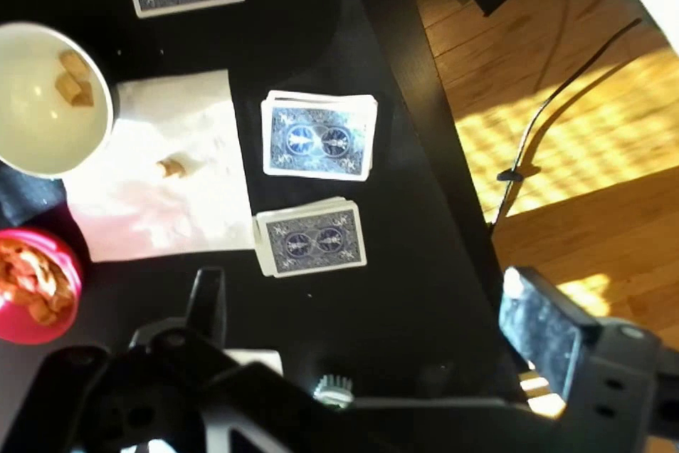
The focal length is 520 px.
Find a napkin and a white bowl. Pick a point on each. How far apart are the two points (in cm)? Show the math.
Napkin: pixel (159, 227), depth ~ 49.5 cm
White bowl: pixel (30, 100), depth ~ 43.7 cm
Difference across the image ~ 14.3 cm
Depth difference = 49.5 - 43.7 = 5.8 cm
Total distance = sqrt(difference across the image**2 + depth difference**2) = sqrt(14.3**2 + 5.8**2) = 15.4 cm
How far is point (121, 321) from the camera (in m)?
0.548
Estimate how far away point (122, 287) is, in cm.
52.9
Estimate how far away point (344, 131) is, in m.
0.432
